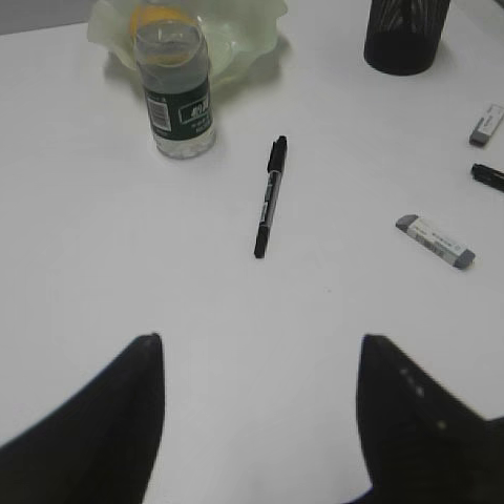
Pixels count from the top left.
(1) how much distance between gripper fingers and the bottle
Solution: about 35.2 cm
